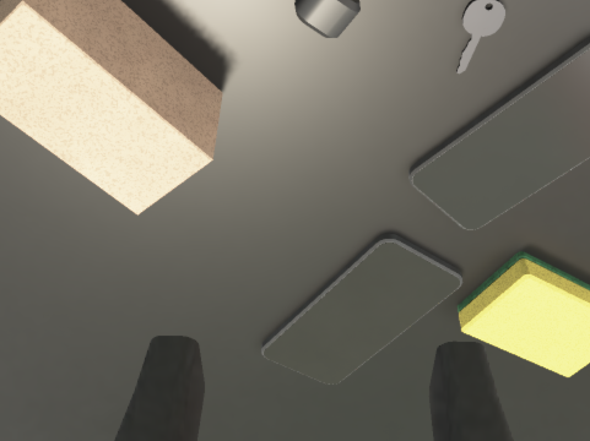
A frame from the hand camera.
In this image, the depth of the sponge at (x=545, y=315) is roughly 0.528 m.
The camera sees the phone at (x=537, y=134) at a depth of 0.443 m.
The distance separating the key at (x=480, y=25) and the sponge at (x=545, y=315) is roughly 0.226 m.
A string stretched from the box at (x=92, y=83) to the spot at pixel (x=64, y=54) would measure 0.018 m.
